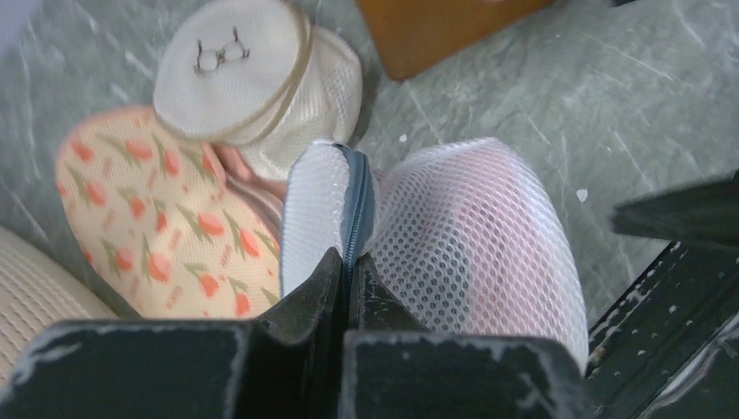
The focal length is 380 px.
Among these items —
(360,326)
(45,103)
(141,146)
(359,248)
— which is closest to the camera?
(360,326)

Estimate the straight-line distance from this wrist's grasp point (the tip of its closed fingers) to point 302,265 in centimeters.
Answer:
3.6

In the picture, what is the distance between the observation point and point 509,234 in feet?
0.528

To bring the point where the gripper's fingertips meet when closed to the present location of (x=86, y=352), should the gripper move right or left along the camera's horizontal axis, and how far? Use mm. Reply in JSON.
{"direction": "left", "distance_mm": 18}

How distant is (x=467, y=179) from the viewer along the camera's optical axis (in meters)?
0.175

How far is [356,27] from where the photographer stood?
36.9cm

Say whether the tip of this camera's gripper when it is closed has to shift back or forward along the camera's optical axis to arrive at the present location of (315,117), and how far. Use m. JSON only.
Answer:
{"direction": "forward", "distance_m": 0.173}

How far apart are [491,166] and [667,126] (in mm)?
224

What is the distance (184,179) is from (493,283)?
12.31 inches

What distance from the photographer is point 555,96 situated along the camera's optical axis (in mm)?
322

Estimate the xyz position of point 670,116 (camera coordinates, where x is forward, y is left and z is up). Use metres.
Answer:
(0.300, -0.244, 0.077)

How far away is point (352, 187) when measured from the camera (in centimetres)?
14.0

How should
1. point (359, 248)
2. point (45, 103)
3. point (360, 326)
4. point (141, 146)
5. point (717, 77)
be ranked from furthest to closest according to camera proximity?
point (45, 103)
point (141, 146)
point (717, 77)
point (359, 248)
point (360, 326)

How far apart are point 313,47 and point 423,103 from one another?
10.9 cm

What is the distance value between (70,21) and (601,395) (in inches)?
27.11

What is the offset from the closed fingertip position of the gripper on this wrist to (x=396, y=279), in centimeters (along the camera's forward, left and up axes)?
(0.1, -1.7, -1.0)

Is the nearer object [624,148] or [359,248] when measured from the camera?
[359,248]

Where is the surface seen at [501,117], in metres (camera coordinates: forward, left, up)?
(0.330, -0.117, 0.083)

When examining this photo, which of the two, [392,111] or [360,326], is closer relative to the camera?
[360,326]

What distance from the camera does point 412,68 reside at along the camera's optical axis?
339 mm

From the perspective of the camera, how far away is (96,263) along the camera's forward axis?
38.3cm

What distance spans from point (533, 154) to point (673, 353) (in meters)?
0.187

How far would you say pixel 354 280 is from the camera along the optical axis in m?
0.107

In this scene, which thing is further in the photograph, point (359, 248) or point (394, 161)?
point (394, 161)

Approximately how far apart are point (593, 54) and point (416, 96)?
15.4cm

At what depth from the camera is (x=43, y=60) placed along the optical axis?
0.462m

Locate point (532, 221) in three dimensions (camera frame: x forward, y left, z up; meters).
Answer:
(0.162, -0.071, -0.004)
